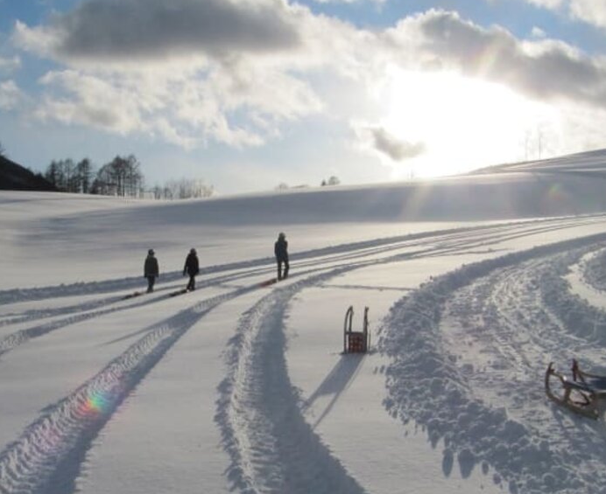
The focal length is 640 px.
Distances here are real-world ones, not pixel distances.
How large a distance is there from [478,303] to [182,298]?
8241 mm

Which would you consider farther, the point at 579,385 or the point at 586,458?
the point at 579,385

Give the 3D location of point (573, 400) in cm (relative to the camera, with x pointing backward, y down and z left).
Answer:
(-787, 188, -327)

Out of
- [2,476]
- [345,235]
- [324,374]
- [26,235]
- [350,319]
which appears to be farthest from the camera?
[26,235]

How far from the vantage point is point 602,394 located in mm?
7287

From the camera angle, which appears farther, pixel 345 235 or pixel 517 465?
pixel 345 235

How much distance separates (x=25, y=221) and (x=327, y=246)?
3224cm

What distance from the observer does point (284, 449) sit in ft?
21.5

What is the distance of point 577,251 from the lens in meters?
22.8

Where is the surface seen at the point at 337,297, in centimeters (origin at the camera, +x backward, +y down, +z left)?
(-1681, 135, -90)

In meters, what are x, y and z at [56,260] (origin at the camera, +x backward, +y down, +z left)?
(-32.94, 0.70, 12.94)

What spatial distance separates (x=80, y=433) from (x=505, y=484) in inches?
177

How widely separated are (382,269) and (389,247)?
27.6 ft

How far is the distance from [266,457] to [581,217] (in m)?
39.1

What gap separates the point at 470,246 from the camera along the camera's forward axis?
28401 mm

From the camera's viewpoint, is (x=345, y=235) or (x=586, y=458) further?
(x=345, y=235)

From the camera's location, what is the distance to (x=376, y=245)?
106ft

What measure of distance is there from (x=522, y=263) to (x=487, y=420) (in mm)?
14676

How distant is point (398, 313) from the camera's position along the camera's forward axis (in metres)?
13.7

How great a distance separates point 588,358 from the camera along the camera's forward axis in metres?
9.68

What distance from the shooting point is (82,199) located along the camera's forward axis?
75131 mm

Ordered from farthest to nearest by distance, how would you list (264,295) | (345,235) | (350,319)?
(345,235)
(264,295)
(350,319)

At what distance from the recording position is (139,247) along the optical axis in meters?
37.7
